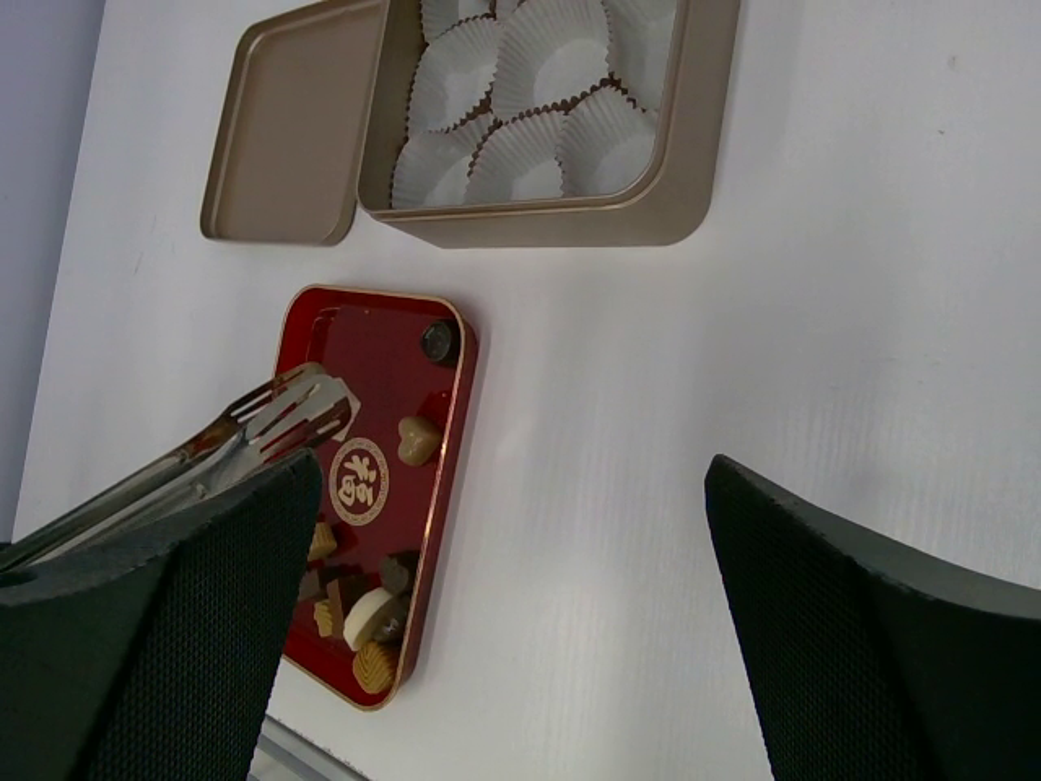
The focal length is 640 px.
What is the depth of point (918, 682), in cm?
7.0
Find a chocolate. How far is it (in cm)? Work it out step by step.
Pixel: (399, 568)
Edges: (399, 552), (399, 596)
Apparent size = 596 − 552 = 44 px
True size ≈ 2.4 cm
Depth = focal length × true size ÷ apparent size = 640 × 2.4 ÷ 44 = 34.9 cm
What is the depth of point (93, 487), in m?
0.617
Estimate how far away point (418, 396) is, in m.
0.381
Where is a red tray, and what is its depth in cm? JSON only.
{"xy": [363, 334], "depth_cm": 41.7}
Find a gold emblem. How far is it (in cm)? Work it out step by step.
Pixel: (360, 475)
Edges: (358, 438), (358, 524)
Apparent size = 524 − 438 = 86 px
True size ≈ 5.4 cm
Depth = focal length × true size ÷ apparent size = 640 × 5.4 ÷ 86 = 40.2 cm
